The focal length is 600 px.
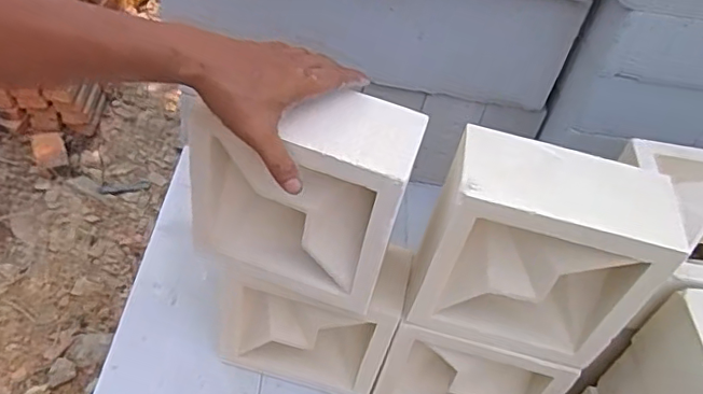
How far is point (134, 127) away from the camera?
181.0 cm

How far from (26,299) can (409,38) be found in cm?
106.0

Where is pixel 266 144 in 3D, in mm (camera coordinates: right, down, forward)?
(-67, -42, 480)

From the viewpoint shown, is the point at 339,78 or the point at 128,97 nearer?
the point at 339,78

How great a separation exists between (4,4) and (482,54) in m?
0.645

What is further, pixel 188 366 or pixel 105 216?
pixel 105 216

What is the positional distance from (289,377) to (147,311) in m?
0.210

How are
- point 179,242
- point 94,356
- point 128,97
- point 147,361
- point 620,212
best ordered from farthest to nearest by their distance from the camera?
point 128,97 → point 94,356 → point 179,242 → point 147,361 → point 620,212

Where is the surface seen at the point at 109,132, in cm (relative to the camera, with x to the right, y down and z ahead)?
(-71.1, -18.9, 177.5)

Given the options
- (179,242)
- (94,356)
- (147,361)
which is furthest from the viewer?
(94,356)

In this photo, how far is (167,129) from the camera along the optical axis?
184.5 centimetres

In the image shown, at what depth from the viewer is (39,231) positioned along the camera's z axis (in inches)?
58.28

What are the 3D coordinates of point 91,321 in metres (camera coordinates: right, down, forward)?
(-0.586, 0.280, 1.359)

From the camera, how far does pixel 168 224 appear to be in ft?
2.959

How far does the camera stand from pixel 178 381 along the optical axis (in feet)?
2.439

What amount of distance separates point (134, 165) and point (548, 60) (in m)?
1.254

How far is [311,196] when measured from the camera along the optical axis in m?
0.552

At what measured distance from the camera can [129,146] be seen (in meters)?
1.767

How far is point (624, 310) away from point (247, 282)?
378mm

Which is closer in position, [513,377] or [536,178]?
[536,178]

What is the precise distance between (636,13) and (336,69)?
42.3cm

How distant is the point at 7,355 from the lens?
1.280 meters

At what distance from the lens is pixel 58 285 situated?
1401mm
